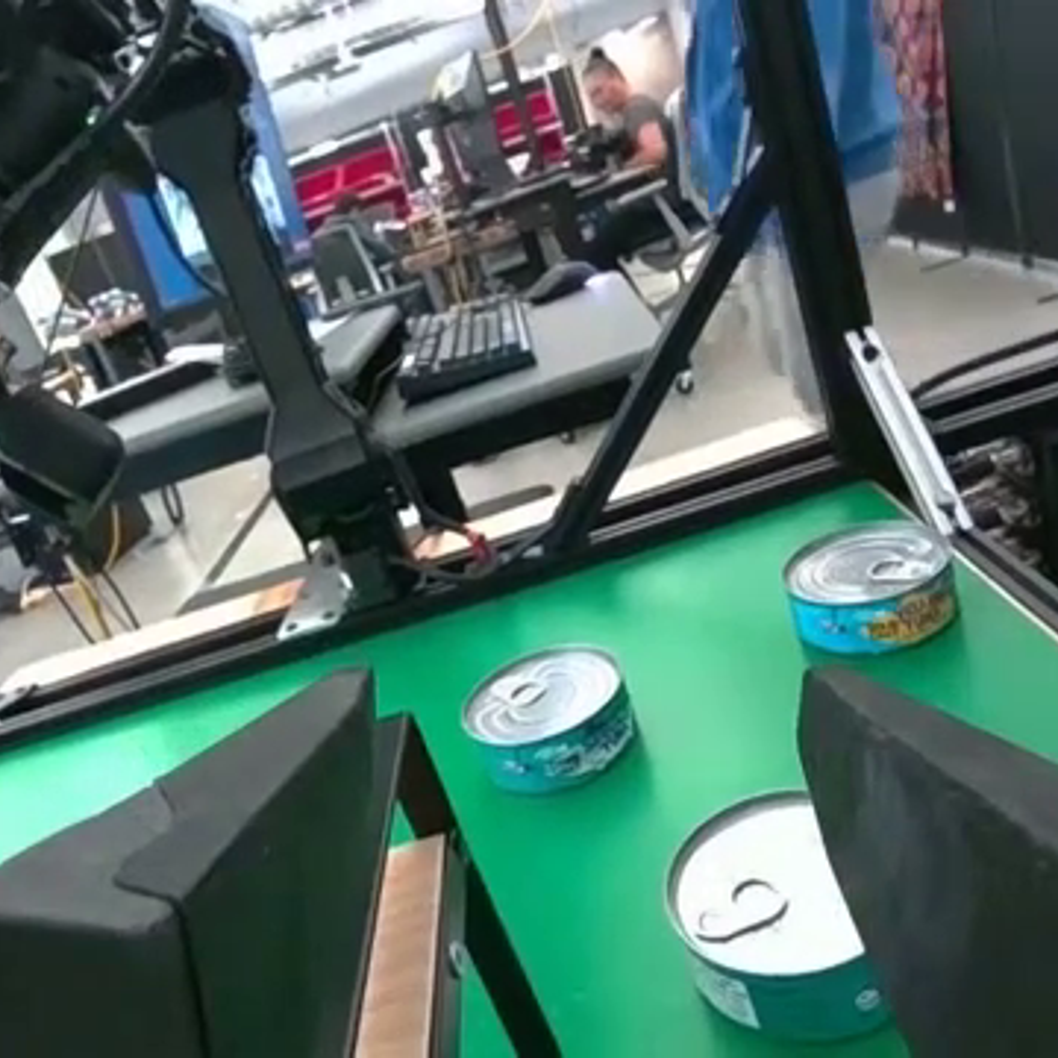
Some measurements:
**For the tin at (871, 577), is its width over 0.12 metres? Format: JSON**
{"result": false}

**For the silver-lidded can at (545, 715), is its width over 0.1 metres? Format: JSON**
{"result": false}

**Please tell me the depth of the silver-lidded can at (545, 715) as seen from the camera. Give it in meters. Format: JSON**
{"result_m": 0.467}

